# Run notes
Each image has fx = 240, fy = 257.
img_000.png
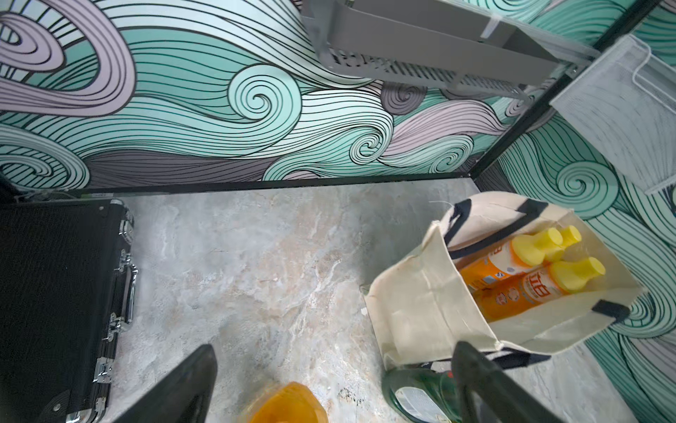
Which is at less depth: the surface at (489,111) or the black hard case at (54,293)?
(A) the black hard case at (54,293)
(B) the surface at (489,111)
A
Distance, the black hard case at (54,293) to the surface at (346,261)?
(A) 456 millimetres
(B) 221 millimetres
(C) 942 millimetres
A
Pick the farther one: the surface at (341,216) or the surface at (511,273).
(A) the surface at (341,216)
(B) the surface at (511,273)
A
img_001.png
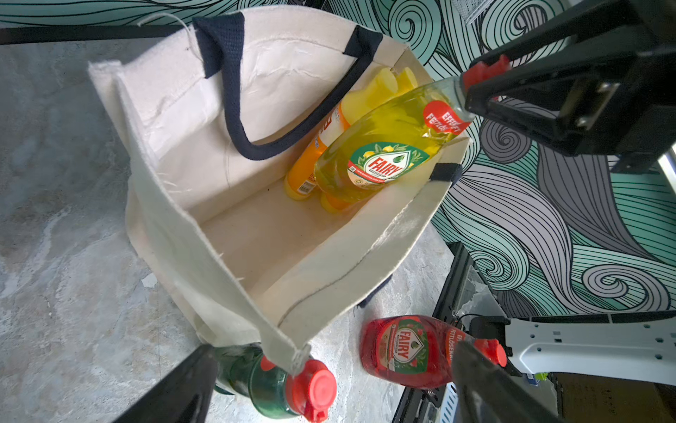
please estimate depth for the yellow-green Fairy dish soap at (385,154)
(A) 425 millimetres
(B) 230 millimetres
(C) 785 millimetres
B
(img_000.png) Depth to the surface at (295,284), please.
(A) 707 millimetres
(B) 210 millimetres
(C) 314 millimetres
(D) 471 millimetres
D
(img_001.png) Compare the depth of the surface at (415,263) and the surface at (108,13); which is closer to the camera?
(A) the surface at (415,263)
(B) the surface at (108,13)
B
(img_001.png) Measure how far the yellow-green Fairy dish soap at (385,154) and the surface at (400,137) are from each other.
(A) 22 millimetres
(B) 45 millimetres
A
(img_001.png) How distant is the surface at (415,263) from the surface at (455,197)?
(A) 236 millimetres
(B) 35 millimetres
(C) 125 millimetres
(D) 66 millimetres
A
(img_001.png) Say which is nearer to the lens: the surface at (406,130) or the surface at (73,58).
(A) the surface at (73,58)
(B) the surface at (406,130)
B
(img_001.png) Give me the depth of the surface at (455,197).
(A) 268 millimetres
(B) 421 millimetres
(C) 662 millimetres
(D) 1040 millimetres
C
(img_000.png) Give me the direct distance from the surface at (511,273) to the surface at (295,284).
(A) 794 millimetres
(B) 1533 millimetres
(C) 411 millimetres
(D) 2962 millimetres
C
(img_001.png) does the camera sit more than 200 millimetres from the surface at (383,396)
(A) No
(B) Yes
B
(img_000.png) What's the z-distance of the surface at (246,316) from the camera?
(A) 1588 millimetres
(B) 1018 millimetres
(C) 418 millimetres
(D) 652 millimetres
C
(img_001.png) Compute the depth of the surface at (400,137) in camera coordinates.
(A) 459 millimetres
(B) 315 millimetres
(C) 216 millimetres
C
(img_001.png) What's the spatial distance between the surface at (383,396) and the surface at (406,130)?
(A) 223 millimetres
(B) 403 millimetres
B
